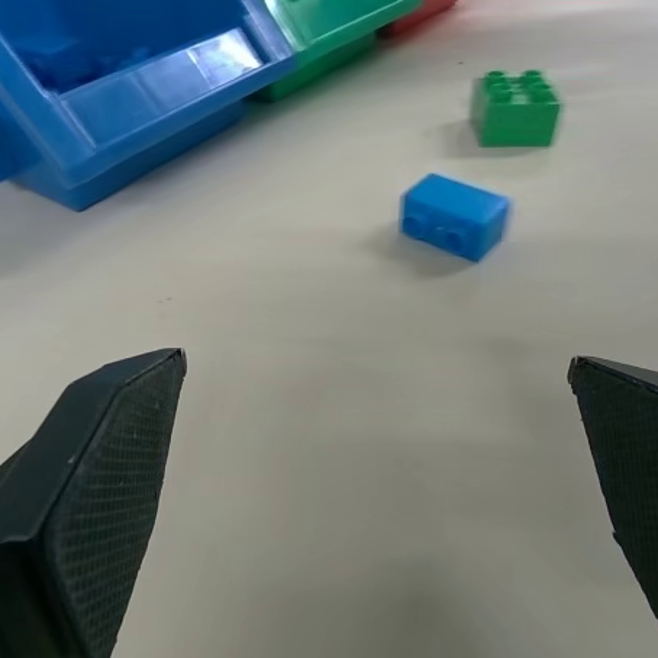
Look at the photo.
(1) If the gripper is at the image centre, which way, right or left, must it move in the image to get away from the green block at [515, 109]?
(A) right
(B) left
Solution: (B)
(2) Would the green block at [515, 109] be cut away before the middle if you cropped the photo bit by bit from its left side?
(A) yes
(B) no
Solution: (B)
